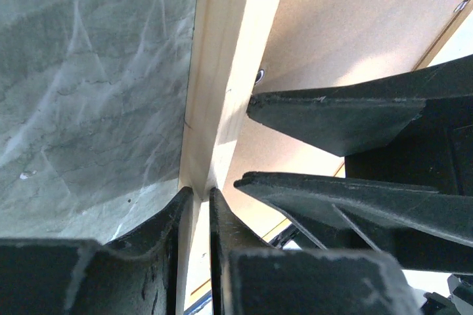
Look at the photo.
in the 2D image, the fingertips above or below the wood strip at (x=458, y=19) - Below.
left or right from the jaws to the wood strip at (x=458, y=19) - Right.
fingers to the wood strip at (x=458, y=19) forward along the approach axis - 20.1 cm.
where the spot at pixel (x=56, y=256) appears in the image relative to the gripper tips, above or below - Below.
